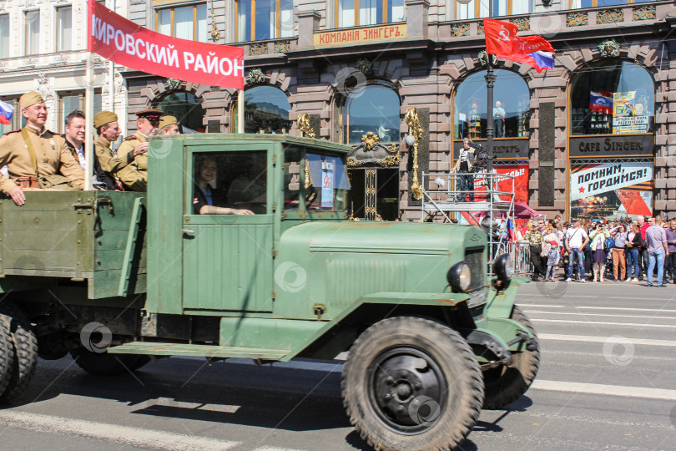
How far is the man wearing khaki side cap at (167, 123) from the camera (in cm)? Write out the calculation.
Endpoints: (157, 132), (180, 132)
Actual size ≈ 24.8 cm
Apparent size = 180 - 157 = 23 px
Focal length ≈ 710 px
Depth = focal length * actual size / apparent size = 710 * 24.8 / 23 = 765.6 cm
